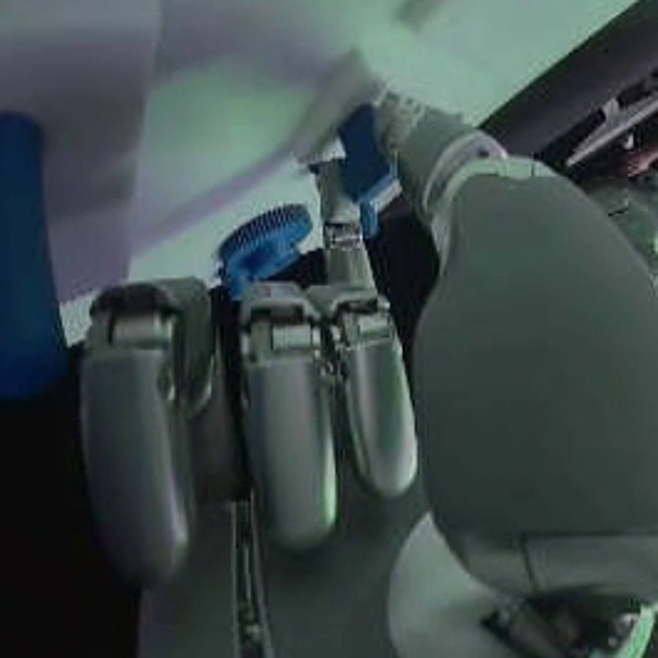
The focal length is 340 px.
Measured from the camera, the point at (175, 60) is 7 cm away.
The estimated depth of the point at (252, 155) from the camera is 13 cm.
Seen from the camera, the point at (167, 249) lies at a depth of 16 cm.
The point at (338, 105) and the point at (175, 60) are 6 cm apart.
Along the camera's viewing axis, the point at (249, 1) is 6 cm out.
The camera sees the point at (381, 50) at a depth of 10 cm.
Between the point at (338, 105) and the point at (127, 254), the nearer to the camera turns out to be the point at (338, 105).
